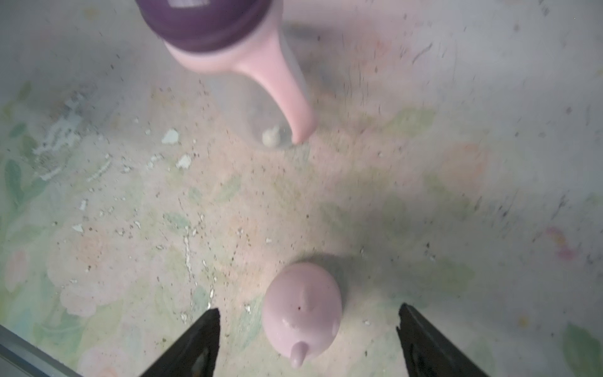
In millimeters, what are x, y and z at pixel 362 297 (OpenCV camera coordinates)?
(52, 85, 192)

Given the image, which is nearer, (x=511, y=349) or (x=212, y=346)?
(x=212, y=346)

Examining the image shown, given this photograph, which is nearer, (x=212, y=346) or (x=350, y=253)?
(x=212, y=346)

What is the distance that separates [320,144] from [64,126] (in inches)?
12.72

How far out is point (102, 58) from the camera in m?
0.276

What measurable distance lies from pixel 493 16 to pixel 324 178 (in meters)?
0.237

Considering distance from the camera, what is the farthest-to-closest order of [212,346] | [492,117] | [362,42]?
[362,42] → [492,117] → [212,346]

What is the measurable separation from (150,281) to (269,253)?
129 millimetres

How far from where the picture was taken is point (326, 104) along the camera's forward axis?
0.227 m

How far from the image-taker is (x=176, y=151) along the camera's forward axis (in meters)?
0.240

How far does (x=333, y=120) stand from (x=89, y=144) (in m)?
0.294

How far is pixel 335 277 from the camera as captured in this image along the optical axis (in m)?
0.197

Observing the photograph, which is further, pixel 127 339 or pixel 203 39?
pixel 127 339

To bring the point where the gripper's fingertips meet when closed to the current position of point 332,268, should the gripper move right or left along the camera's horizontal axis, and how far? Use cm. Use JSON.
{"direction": "right", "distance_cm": 2.5}

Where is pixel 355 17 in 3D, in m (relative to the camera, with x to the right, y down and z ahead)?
(0.058, -0.189, 0.240)

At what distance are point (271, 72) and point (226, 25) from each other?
0.085 ft

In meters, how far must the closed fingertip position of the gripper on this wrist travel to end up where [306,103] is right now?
0.106

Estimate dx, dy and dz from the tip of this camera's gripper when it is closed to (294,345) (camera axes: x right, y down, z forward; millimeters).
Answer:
(-8, 45, 49)

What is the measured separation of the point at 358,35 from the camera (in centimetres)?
23.6

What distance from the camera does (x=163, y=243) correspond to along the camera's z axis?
22.3 centimetres

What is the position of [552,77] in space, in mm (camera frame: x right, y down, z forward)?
(237, -106, 202)

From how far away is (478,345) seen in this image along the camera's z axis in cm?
17.5

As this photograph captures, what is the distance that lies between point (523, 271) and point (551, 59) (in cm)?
19.3

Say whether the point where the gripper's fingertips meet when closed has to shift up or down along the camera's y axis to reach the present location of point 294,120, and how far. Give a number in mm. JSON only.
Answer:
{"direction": "up", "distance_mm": 92}

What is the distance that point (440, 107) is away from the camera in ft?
0.692

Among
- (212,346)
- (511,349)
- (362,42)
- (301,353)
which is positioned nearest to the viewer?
(212,346)

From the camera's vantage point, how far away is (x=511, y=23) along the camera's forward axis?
0.710ft
